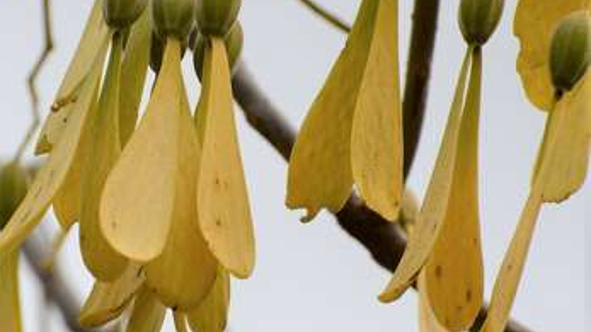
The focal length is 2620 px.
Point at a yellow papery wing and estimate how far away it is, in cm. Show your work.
Location: (460, 225)
Endpoints: (450, 331), (477, 48)
Apparent span = √((477 − 450)² + (331 − 48)²) = 284 px
True span ≈ 6.1 cm
Depth = focal length × true span ÷ apparent span = 2620 × 6.1 ÷ 284 = 56.3 cm
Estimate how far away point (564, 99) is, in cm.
58.4
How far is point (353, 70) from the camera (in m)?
0.595
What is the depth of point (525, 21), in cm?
61.2
